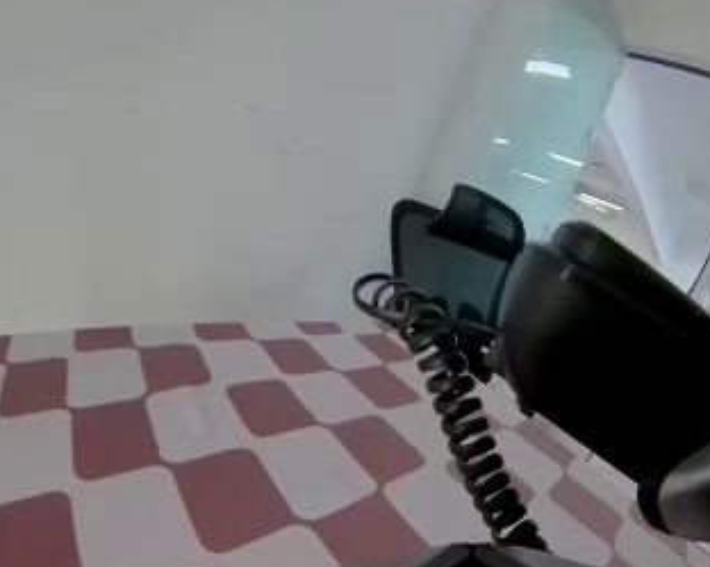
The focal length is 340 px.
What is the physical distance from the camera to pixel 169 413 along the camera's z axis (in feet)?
0.933

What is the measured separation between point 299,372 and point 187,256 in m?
0.688

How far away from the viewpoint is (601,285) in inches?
2.72

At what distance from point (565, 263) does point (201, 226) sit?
0.989 meters

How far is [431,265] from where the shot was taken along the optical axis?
106.7 centimetres

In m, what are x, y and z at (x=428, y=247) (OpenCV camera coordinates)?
(0.218, -0.115, 1.050)

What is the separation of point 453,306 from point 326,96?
2.422ft

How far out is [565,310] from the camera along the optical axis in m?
0.074

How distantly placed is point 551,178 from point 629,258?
1.935 meters

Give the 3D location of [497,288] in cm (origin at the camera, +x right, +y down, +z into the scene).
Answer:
(49.9, 0.2, 117.0)

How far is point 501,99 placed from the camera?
1301 mm

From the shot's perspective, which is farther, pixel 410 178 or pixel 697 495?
pixel 410 178

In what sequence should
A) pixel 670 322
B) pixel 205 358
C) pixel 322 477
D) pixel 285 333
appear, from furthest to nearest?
pixel 285 333 → pixel 205 358 → pixel 322 477 → pixel 670 322

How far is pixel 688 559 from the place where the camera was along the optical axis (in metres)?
0.164

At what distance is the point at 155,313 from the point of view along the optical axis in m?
0.936

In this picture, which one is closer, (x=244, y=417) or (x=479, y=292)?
(x=244, y=417)

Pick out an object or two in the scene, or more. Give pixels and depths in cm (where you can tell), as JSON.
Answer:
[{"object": "telephone", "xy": [629, 360], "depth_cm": 6.5}, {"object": "coiled cord", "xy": [469, 440]}]

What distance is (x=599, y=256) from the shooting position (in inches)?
2.84
